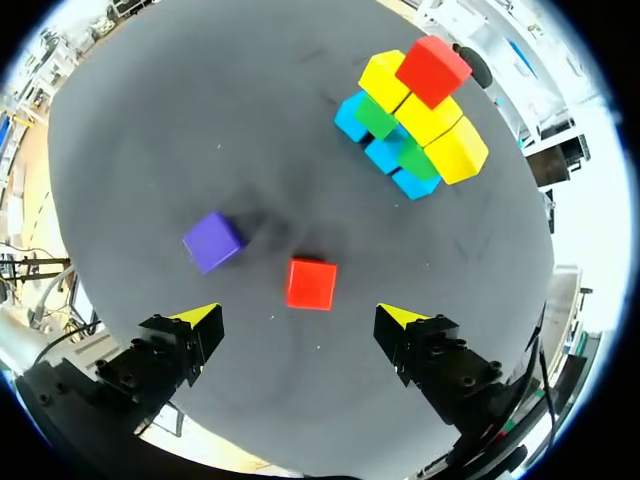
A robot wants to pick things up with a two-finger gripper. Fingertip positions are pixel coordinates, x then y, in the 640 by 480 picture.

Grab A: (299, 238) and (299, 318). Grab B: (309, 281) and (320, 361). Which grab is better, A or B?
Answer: A

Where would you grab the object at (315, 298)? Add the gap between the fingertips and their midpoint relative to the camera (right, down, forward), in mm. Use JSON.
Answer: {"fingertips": [[271, 276], [340, 284]], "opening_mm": 52, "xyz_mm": [0, 35, 153]}

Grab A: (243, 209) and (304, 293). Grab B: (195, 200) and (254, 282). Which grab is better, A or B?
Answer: B

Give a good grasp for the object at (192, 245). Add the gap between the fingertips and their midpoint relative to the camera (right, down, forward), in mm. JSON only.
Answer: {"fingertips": [[193, 264], [248, 221]], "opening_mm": 54, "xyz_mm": [-63, 8, 147]}

